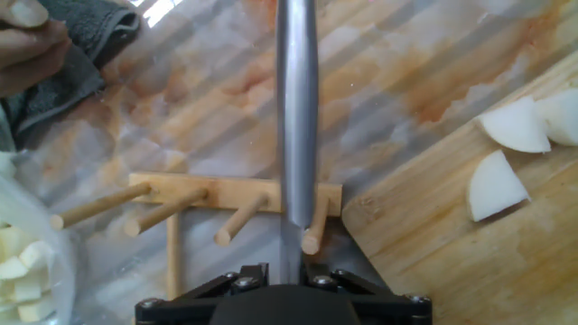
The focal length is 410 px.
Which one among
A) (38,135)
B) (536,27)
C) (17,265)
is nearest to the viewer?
(536,27)

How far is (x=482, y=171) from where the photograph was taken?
249 millimetres

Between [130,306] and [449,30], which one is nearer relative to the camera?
[449,30]

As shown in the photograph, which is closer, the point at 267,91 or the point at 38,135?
the point at 267,91

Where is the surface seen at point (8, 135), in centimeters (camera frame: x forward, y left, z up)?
(31.1, 21.5, 1.7)

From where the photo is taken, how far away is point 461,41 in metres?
0.271

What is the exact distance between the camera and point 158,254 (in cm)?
32.3

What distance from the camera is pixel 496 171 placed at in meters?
0.248

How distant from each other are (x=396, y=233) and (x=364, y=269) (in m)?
0.042

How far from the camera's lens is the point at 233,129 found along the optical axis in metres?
0.302

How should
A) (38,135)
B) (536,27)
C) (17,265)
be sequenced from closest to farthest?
(536,27), (17,265), (38,135)

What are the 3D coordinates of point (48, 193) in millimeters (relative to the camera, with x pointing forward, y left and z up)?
(331, 196, -28)

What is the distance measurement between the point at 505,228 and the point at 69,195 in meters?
0.323

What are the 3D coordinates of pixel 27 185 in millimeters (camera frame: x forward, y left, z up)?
(333, 215, -22)

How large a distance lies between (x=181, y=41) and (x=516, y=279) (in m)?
0.282

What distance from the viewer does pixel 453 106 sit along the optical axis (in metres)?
0.277

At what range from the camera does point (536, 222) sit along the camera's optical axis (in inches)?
10.26

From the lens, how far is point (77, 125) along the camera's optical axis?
0.321m

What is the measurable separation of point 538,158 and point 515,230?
0.158 ft

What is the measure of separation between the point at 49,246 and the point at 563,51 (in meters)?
0.372

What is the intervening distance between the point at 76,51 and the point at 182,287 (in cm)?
19.3

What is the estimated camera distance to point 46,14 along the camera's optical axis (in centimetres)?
23.5
